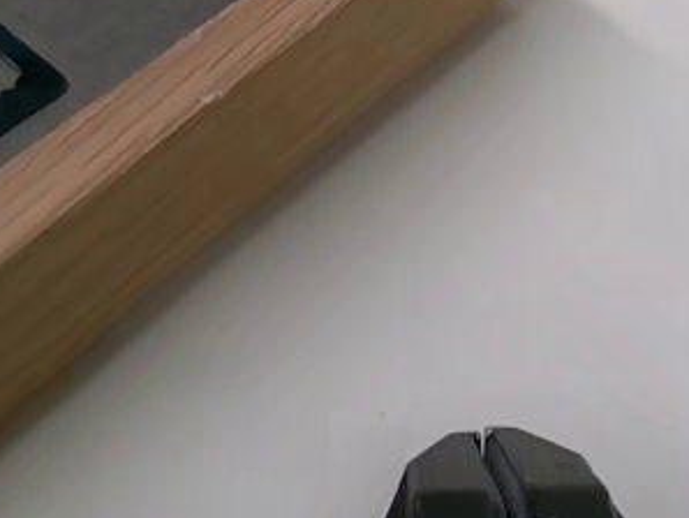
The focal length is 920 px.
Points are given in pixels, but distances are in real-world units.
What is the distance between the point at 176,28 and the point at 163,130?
0.028 meters

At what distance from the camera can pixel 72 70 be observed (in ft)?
0.391

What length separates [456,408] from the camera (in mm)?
109

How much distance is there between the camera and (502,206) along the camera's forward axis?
0.416 ft

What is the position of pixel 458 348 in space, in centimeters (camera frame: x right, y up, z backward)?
(1.4, -1.1, -11.4)

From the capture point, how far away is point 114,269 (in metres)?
0.103

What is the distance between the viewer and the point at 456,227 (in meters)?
0.125

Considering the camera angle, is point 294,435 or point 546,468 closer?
point 546,468

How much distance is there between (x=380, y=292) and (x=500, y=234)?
1.9 centimetres

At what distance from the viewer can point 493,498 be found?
2.85 inches

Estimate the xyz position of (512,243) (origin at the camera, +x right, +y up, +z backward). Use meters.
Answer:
(0.023, 0.002, -0.123)

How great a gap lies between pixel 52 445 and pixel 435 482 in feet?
0.170

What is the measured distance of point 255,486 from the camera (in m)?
0.103

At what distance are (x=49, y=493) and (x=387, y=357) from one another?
4.3 cm

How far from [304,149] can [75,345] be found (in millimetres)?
38

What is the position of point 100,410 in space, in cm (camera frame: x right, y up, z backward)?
(-2.9, -1.8, -10.8)

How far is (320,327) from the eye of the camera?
0.116m

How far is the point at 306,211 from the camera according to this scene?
126 millimetres

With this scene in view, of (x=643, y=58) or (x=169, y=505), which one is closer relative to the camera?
(x=169, y=505)

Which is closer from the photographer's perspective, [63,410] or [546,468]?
[546,468]
